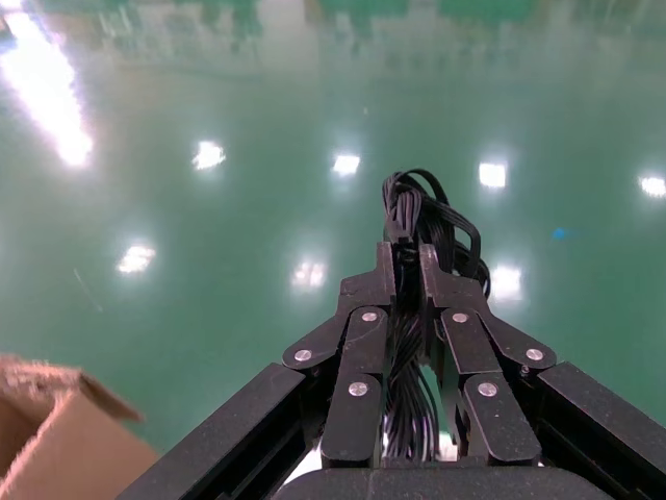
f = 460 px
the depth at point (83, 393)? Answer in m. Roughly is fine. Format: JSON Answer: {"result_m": 0.41}
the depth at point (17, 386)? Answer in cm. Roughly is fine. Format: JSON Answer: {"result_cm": 42}
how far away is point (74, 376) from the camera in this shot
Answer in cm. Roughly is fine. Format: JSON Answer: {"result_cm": 41}
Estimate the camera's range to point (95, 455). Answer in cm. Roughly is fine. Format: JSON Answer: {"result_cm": 40}
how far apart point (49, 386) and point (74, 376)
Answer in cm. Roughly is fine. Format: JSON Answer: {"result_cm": 3}
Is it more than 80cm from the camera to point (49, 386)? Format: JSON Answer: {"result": false}
